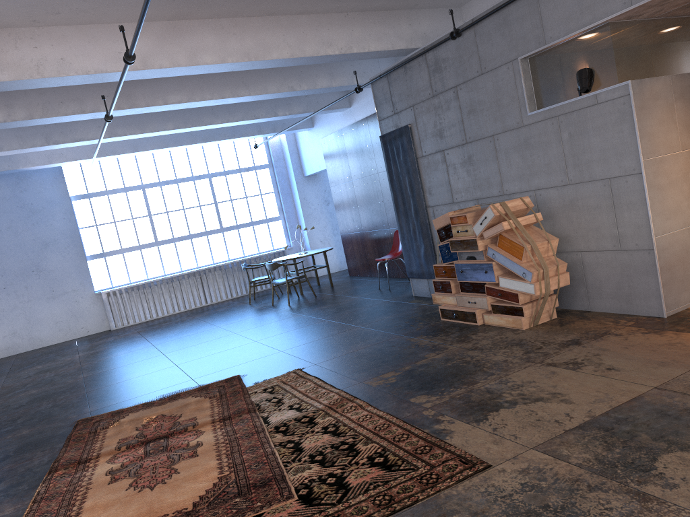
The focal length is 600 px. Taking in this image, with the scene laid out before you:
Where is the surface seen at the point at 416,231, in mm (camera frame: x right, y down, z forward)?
(677, -590, 8720)

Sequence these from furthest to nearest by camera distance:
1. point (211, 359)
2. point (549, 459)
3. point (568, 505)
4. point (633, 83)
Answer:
point (211, 359) → point (633, 83) → point (549, 459) → point (568, 505)

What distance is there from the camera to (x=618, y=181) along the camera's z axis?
553 cm

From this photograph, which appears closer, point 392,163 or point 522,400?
point 522,400

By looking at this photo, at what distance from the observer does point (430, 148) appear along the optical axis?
8.00 meters

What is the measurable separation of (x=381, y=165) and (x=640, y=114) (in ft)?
21.0

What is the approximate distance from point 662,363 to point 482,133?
3.62m

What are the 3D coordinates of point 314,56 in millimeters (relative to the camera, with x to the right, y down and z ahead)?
(-694, -2660, 7363)

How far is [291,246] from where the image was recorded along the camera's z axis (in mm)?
15097

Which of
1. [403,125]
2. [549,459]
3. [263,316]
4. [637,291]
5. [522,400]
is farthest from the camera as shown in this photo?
[263,316]

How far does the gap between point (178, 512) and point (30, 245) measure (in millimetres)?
10839

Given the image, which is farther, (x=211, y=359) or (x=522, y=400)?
(x=211, y=359)

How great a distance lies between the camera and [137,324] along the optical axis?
12942mm

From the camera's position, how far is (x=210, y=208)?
14203mm

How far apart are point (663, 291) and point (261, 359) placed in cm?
442

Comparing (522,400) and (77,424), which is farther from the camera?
(77,424)

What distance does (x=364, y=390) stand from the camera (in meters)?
5.17

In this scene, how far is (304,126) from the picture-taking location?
13.5 meters

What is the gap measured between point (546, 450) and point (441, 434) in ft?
2.43

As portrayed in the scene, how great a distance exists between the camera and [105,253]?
13.1 metres

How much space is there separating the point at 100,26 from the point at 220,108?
14.4 feet

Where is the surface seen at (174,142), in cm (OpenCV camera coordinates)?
(-400, -263, 1215)

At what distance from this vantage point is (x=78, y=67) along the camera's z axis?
6.16 metres
